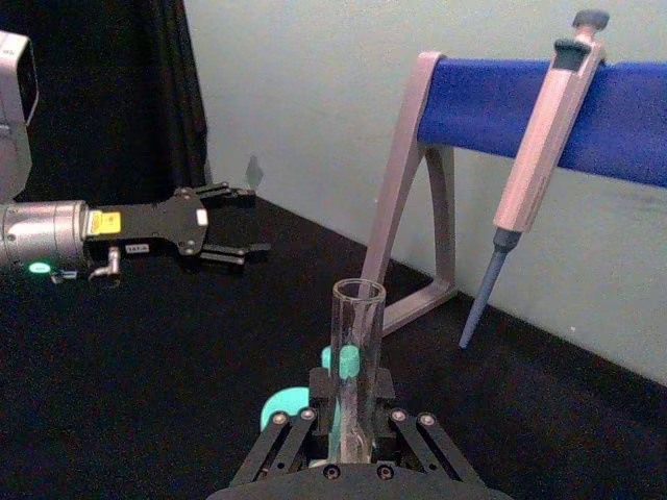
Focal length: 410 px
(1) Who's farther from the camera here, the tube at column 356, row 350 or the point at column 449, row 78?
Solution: The point at column 449, row 78
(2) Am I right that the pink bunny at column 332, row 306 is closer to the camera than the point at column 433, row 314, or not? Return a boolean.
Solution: Not visible
